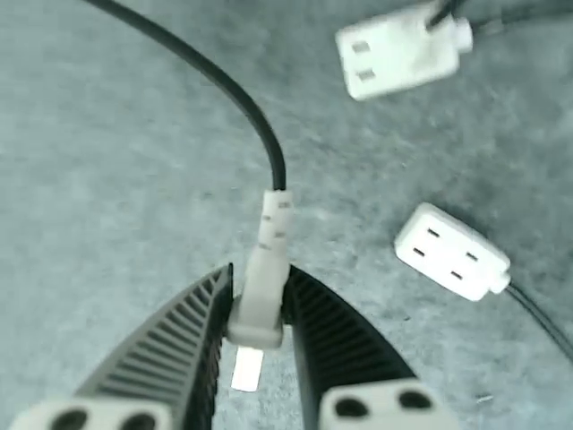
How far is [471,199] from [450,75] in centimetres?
6.3

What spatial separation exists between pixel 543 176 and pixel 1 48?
331mm

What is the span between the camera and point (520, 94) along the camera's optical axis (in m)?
0.19

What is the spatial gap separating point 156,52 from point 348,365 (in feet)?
0.70

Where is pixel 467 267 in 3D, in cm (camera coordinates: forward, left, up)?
(20.1, -9.1, -2.6)

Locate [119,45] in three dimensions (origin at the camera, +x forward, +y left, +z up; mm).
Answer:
(239, 97, 100)

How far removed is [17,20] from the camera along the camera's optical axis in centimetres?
25.3

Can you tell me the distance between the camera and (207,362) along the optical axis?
90 millimetres

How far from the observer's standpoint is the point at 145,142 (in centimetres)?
25.4

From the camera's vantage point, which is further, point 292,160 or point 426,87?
point 292,160

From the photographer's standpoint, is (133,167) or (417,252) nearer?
(417,252)

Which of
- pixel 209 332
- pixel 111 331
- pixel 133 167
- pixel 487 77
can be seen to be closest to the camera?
pixel 209 332

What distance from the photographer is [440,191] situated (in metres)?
0.21

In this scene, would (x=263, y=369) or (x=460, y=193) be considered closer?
(x=460, y=193)

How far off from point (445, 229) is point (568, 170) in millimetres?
64

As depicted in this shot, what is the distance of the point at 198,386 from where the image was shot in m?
0.08

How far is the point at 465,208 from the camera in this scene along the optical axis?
0.696 feet

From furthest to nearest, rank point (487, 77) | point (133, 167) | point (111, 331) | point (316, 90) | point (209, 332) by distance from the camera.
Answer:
point (111, 331), point (133, 167), point (316, 90), point (487, 77), point (209, 332)

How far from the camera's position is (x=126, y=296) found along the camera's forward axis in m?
0.29

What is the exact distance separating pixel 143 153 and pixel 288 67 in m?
0.11

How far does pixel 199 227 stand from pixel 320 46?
131mm

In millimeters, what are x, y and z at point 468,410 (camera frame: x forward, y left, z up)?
(244, -111, -117)

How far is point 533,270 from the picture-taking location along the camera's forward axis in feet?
0.69
